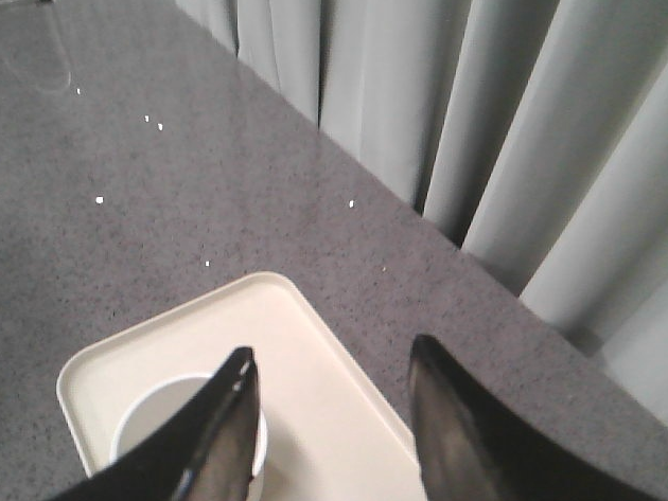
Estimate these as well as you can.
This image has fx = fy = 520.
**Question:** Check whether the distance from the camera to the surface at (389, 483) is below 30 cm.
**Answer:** nope

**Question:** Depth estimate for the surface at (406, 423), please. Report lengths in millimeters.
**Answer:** 445 mm.

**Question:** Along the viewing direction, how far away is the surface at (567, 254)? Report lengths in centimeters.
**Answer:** Depth: 47.4 cm.

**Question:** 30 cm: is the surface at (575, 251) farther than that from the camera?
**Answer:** yep

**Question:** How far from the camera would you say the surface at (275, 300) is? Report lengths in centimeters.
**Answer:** It's 51.5 cm away.

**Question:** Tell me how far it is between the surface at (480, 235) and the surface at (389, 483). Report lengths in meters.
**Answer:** I get 0.281 m.

